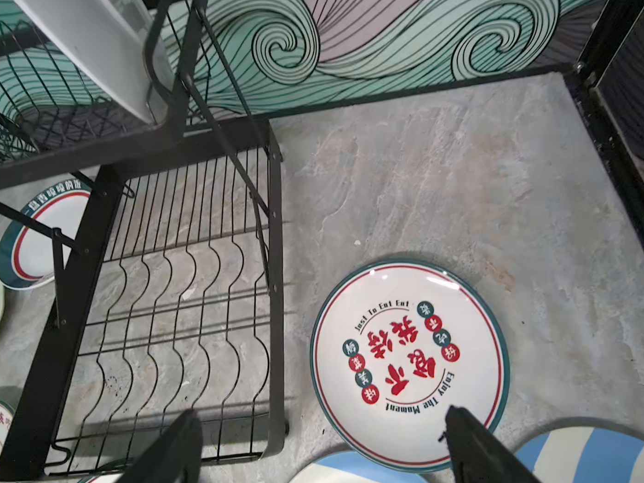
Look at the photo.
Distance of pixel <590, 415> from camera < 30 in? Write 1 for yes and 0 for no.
1
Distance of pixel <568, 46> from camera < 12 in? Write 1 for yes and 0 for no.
0
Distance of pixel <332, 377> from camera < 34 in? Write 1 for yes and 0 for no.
1
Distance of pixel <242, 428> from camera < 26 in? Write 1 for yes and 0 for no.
1
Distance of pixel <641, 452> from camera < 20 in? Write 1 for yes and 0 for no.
1
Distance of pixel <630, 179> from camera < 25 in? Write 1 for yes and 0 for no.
1
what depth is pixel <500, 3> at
17.8 in
